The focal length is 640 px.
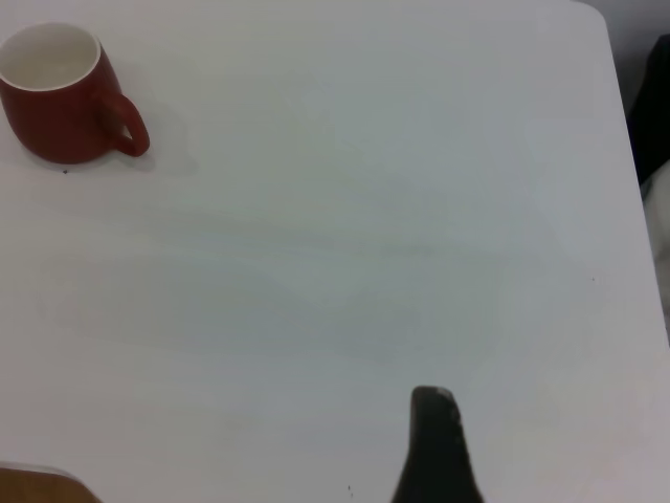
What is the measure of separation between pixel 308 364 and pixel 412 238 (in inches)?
5.67

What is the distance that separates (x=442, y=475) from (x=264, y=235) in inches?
17.67

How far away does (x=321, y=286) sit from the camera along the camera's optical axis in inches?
20.22

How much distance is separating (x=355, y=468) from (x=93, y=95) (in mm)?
346

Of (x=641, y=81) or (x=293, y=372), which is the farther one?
(x=641, y=81)

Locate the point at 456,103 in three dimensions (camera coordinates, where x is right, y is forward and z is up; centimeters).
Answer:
(12.4, 62.1, 14.9)

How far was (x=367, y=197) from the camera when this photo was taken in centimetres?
56.0

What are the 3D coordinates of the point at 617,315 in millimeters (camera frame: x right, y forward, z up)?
(232, 518, -48)

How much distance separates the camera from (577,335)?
0.506m

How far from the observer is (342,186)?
564 mm

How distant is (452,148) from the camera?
593mm

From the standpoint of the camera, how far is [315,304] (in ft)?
1.658

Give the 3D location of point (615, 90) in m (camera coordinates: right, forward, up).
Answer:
(0.286, 0.644, 0.167)

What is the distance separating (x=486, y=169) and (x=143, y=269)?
314 mm

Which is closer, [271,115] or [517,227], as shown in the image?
[517,227]

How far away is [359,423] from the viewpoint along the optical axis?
46.1cm

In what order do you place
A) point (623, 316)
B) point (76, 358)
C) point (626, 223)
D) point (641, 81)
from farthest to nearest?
point (641, 81), point (626, 223), point (623, 316), point (76, 358)

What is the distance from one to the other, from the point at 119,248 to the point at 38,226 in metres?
0.070

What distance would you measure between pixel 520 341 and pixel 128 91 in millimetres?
416

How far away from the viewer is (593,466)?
457 millimetres

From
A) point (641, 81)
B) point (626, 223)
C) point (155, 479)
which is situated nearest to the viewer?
point (155, 479)

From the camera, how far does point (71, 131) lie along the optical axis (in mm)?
517

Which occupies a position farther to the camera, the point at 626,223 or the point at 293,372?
the point at 626,223
